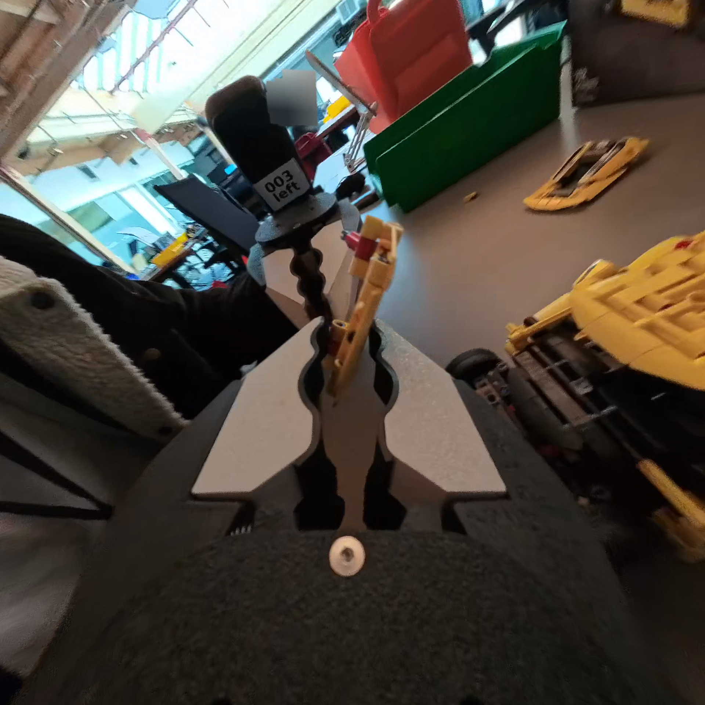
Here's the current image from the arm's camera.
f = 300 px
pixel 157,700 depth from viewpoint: 4 cm
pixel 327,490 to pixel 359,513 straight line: 3 cm
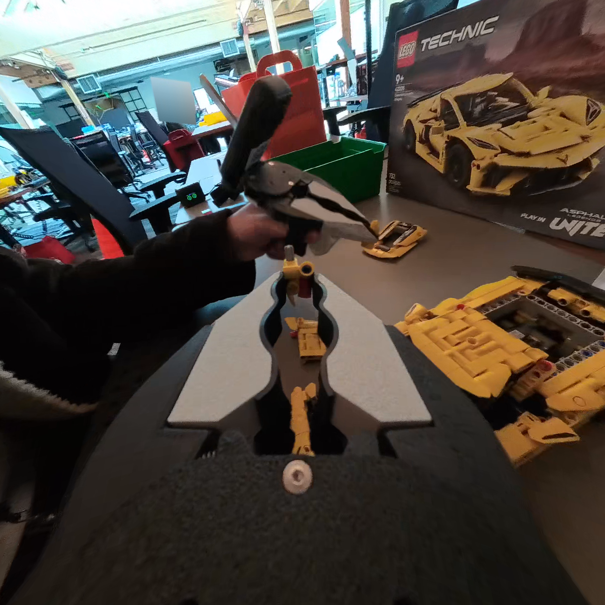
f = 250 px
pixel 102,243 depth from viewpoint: 202 cm
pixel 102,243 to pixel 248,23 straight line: 559 cm
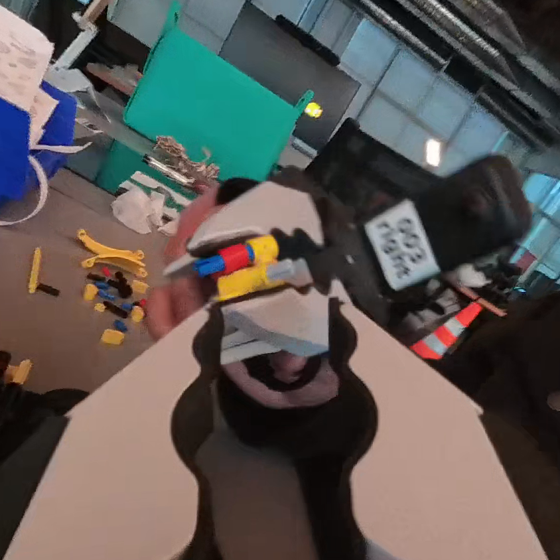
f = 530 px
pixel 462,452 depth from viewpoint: 8 cm
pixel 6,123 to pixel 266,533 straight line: 39 cm
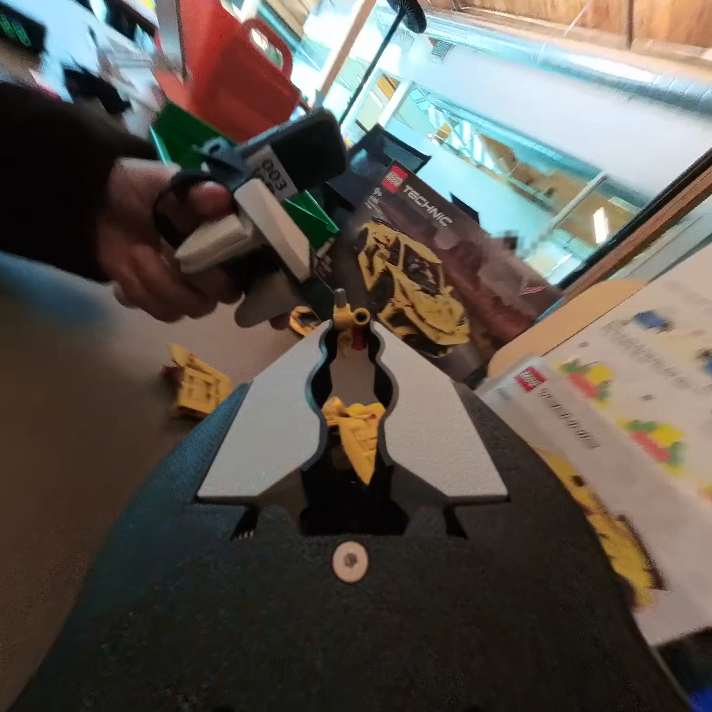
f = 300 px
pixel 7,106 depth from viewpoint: 18 cm
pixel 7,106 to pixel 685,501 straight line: 59 cm
